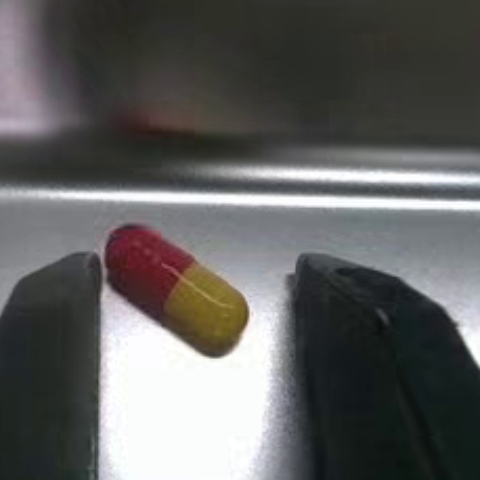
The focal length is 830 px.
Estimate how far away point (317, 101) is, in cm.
10.6
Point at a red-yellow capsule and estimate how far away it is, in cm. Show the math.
Pixel: (177, 288)
Edges: (107, 242), (240, 336)
Size in pixels = sqrt((240 - 107)**2 + (336 - 242)**2) = 163 px
Actual size ~ 2.0 cm
Distance = focal length * actual size / size in pixels = 830 * 2.0 / 163 = 10.2 cm
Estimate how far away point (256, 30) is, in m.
0.099
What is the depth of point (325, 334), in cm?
8.9
